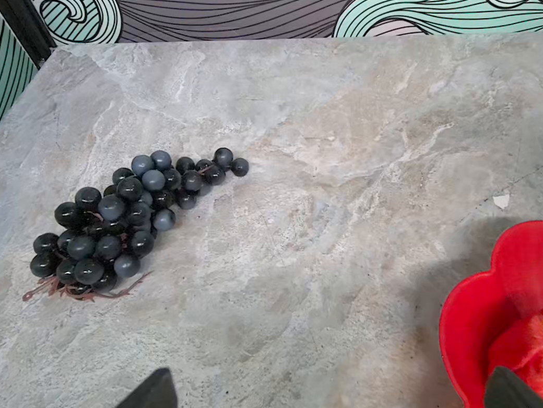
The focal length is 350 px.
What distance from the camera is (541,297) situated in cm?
24.3

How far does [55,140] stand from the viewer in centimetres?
44.2

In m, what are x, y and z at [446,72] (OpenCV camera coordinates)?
(0.242, -0.169, 0.443)

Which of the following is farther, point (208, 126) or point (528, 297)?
point (208, 126)

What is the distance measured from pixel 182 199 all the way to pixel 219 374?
149 mm

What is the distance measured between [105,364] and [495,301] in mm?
286

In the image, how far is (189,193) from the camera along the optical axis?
34.9cm

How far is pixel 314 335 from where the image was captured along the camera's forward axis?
275 millimetres

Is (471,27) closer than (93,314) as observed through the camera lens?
No

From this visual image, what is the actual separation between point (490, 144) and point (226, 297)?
1.047 feet

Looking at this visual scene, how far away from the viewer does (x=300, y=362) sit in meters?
0.266

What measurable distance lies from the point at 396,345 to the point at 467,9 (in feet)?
1.657

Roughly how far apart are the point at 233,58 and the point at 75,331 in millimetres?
363

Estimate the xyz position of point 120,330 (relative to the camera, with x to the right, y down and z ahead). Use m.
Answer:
(-0.111, 0.089, 0.301)

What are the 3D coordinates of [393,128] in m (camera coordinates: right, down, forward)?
(0.146, -0.084, 0.394)

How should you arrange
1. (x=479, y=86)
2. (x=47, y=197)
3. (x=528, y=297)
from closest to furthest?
(x=528, y=297) → (x=47, y=197) → (x=479, y=86)

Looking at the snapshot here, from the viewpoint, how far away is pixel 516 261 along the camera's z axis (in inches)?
9.48

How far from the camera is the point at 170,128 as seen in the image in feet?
1.422

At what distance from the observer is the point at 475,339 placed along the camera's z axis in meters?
0.222

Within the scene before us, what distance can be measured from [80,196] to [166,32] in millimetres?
364

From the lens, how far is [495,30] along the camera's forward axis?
0.512m

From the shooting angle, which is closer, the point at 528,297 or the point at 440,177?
the point at 528,297

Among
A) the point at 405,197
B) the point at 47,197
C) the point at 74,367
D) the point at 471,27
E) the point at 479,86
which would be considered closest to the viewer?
the point at 74,367
